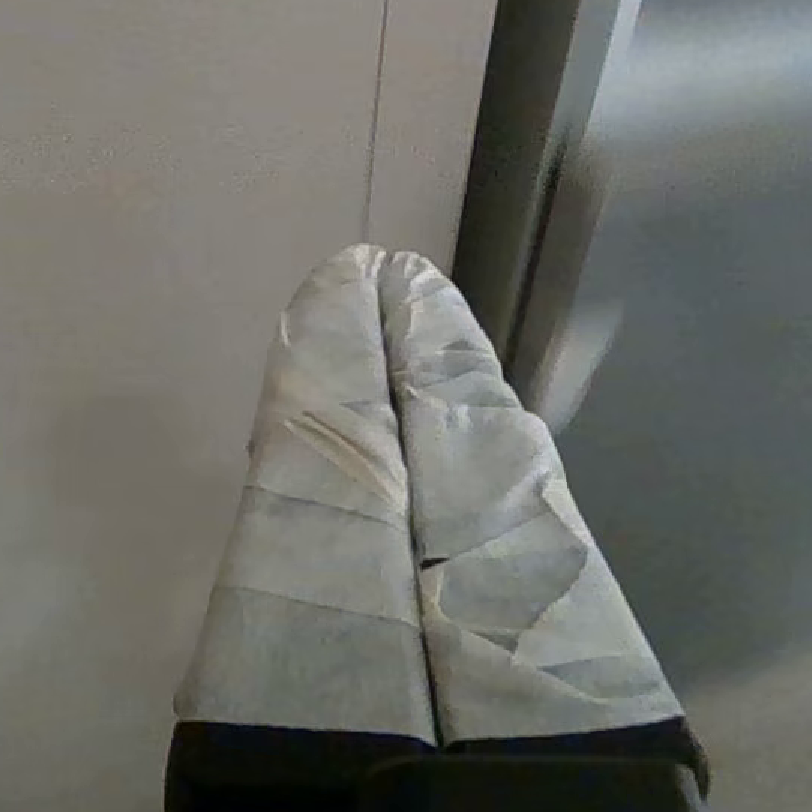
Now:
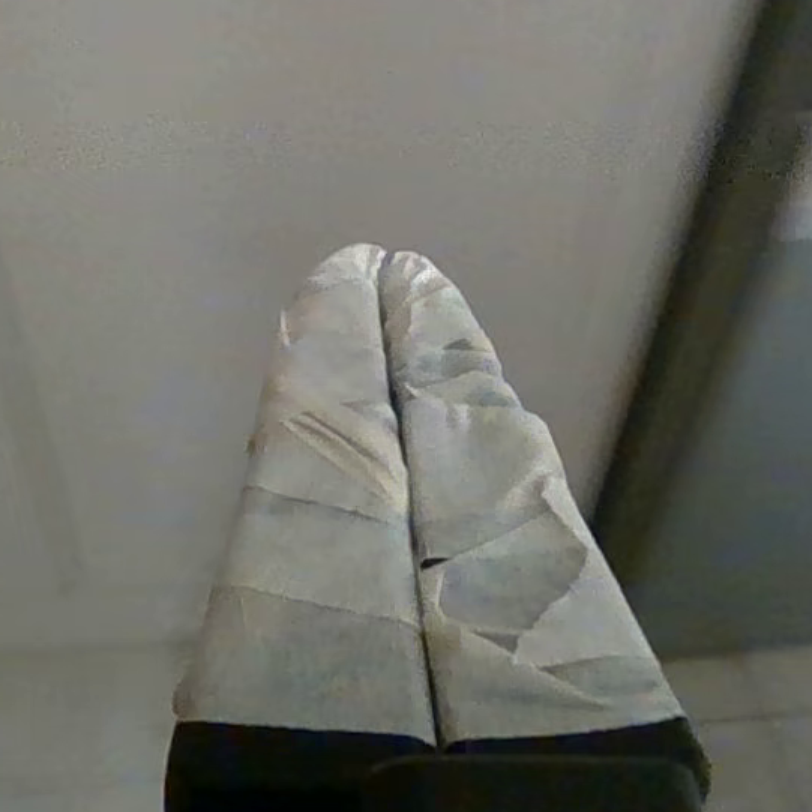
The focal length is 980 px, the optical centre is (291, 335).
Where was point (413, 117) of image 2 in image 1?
[145, 349]
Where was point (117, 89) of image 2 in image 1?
out of view
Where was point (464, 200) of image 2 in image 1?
[221, 411]
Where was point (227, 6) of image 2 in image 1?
out of view
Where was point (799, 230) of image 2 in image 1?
[567, 389]
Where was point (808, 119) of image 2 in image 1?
[557, 286]
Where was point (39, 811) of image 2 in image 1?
out of view
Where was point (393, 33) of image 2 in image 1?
[103, 276]
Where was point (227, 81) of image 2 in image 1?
out of view
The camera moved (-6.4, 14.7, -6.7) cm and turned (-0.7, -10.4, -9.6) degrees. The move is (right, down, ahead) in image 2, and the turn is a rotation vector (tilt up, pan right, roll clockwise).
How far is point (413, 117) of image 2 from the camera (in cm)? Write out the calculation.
Same point in image 1: (145, 349)
Lens distortion: small
Corrected for the turn = (145, 349) rotated by (0.7, 10.4, 9.6) degrees = (324, 327)
Disparity in y = 327 - 117 = 210 px
Pixels from centre = 327 - 335 = -8 px
Depth = (focal length × move down - pixels from centre × move ahead) / disparity = (980 × 14.7 - (-8) × (-6.7)) / 210 = (14406 - 53.6) / 210 = 14352.4 / 210 = 68.3 cm
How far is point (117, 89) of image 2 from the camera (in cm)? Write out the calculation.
Same point in image 1: out of view, so can't triangulate
Depth by eye ≈ 64.2 cm
